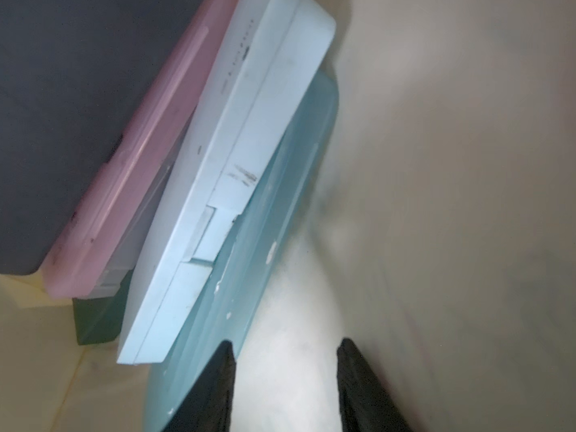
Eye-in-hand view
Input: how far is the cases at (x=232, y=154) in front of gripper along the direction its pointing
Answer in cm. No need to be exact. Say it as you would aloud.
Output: five centimetres
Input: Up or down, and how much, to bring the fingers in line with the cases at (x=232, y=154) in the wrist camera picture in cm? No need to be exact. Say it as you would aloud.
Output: five centimetres up
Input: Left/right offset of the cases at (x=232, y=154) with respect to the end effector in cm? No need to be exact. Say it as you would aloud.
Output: three centimetres to the left
